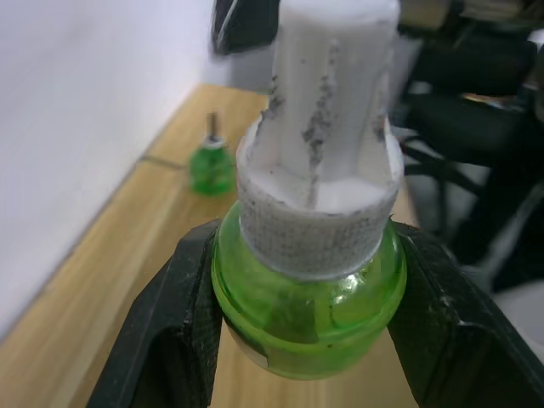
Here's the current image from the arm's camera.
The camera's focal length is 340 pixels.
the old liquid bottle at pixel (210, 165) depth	0.314 m.
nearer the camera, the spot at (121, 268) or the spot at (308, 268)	The spot at (308, 268).
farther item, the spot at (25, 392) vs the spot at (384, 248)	The spot at (25, 392).
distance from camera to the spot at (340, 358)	0.067 m.
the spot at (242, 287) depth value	0.064 m.
